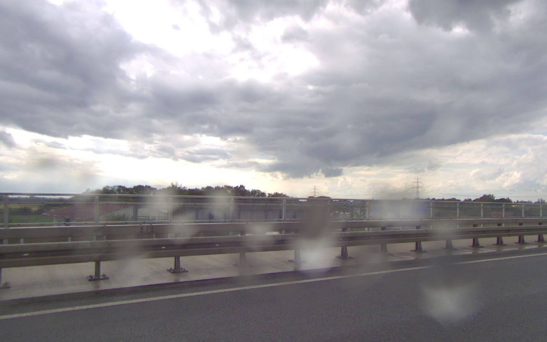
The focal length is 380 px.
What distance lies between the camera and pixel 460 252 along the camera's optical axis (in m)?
9.88

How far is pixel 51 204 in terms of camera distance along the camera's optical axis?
27.7ft

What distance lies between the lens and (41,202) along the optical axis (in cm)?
839

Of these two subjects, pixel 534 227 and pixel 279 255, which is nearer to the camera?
pixel 279 255

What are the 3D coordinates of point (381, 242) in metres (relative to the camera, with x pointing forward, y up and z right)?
(9.64, -1.73, 2.71)

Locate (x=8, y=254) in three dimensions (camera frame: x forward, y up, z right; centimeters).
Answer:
(516, -112, -370)

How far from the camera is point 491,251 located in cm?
1035

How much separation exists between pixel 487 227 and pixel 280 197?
6319 mm

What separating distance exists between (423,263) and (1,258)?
306 inches

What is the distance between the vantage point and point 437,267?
8.08 metres

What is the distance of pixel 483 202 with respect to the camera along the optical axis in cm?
1783

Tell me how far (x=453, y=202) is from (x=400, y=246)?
24.5 ft

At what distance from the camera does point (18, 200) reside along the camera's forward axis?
813 cm

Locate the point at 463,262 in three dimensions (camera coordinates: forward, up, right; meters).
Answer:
(8.61, -1.97, 4.24)

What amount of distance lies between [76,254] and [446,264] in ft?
23.7

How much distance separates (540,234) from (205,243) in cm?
1421

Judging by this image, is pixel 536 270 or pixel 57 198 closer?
pixel 536 270

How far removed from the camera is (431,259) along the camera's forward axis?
8880 millimetres

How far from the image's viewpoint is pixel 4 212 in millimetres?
7977

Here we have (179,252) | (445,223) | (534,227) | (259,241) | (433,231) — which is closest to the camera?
(179,252)

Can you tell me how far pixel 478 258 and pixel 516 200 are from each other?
12666 millimetres

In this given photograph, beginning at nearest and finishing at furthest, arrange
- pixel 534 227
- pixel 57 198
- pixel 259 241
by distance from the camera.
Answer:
pixel 259 241, pixel 57 198, pixel 534 227

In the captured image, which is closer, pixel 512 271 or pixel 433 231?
pixel 512 271
